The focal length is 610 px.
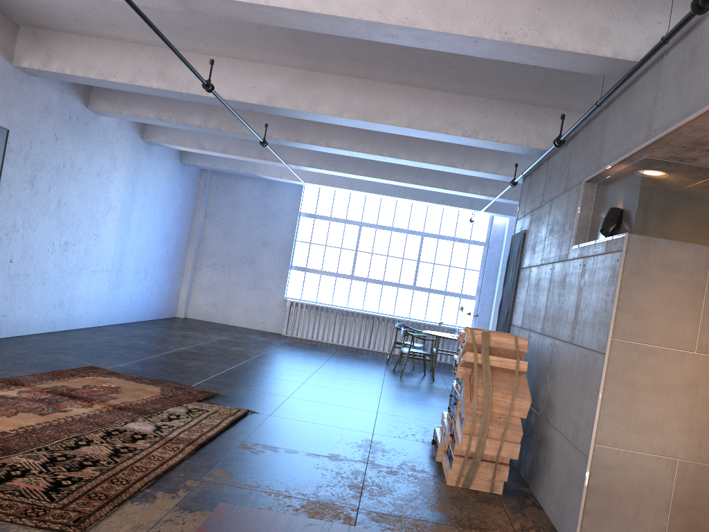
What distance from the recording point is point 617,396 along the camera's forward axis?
158 inches

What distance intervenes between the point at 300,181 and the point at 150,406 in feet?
26.8

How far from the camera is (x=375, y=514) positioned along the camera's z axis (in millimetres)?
4155

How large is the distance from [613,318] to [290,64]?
5.09 meters

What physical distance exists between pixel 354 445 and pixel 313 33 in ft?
13.6

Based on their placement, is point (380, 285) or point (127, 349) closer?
point (127, 349)

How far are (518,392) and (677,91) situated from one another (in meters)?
2.55

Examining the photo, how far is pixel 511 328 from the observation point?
294 inches

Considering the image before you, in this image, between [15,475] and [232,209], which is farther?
[232,209]

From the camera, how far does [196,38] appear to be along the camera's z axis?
6.99m

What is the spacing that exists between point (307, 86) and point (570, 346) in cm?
455

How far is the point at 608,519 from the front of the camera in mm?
4004

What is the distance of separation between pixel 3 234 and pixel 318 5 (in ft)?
18.8

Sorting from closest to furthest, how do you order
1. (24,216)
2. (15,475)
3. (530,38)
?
(15,475) < (530,38) < (24,216)

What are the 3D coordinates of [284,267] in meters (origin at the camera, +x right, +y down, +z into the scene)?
(-2.32, -0.30, 14.84)

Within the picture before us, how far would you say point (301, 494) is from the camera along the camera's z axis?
4284mm

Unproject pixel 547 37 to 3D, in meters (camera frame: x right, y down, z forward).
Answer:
(1.23, -1.79, 4.53)

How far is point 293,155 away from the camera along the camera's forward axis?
444 inches

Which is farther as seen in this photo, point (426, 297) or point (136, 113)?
point (426, 297)

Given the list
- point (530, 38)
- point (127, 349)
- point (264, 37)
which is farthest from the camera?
point (127, 349)

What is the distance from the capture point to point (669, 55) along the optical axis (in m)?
3.81

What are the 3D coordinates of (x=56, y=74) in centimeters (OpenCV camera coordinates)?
(-405, -256, 766)

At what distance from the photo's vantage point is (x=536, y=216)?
7102 millimetres
